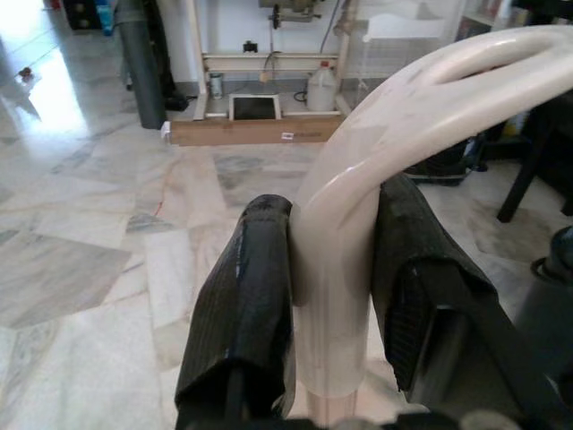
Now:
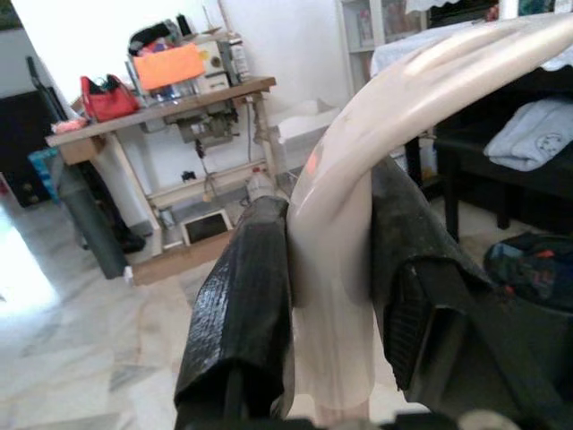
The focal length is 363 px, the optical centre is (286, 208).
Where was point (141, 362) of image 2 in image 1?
[161, 216]
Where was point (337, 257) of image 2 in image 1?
moved
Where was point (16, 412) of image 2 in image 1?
[41, 219]
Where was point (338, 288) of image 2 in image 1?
moved
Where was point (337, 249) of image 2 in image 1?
moved
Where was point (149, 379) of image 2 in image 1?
[164, 234]
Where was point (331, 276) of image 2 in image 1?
moved
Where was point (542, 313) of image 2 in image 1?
out of view
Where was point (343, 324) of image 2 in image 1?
moved
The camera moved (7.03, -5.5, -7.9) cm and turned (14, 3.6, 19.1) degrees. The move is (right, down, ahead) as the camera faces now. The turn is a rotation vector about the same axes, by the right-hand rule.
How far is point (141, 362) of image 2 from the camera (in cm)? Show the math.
In image 1: (161, 216)
Lens distortion: small
Without the rotation = (161, 216) rotated by (-14, -3.6, -19.1) degrees = (154, 355)
Disparity in x = 154 - 141 = 13 px
Pixels from centre = 154 - 286 = -132 px
Depth = (focal length × move right - pixels from centre × move ahead) / disparity = (363 × 7.03 - (-132) × (-7.9)) / 13 = (2551.89 - 1042.8) / 13 = 1509.09 / 13 = 116.1 cm
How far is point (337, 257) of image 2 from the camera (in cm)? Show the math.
In image 1: it moved, so can't triangulate
Depth by eye ≈ 7.3 cm
